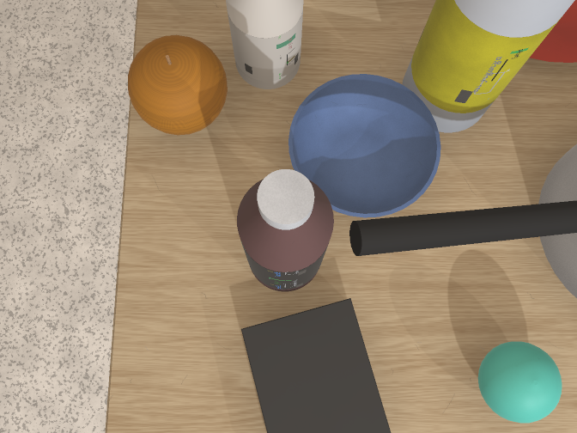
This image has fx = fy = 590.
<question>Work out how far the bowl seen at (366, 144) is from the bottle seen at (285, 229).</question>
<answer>It comes to 198 millimeters.</answer>
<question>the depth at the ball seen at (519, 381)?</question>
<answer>That's 393 millimeters.</answer>
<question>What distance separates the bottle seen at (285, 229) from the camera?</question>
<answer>Somewhere near 314 millimeters.</answer>
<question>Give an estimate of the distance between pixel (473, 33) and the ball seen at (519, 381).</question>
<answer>Around 231 millimeters, point to point.</answer>
